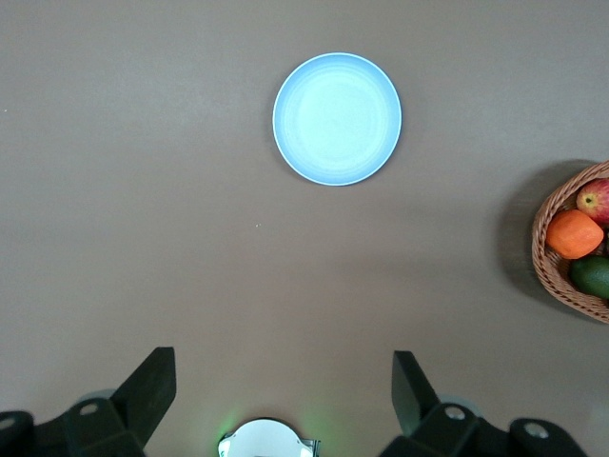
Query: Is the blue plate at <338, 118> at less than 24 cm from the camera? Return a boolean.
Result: false
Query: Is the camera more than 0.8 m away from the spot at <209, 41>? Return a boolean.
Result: false
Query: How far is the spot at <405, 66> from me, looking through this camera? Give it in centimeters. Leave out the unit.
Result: 57.0
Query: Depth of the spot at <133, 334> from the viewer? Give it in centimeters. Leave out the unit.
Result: 69.3
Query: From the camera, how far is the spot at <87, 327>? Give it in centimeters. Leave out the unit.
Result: 69.2
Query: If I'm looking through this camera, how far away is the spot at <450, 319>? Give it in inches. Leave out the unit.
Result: 26.3
